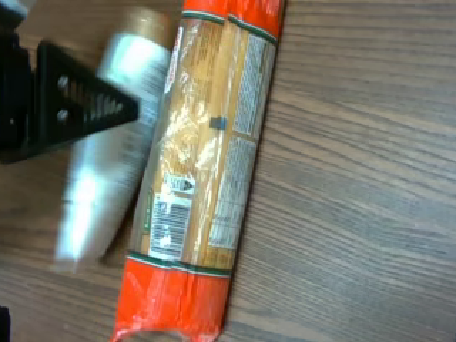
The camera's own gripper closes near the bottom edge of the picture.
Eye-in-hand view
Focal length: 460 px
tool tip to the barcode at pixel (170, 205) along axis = 21 centimetres
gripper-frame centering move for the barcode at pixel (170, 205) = left 4 centimetres / down 9 centimetres
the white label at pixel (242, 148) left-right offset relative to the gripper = right 1 centimetre
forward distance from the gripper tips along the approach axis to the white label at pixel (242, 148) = 25 centimetres
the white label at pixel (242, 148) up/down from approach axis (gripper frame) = down 6 centimetres
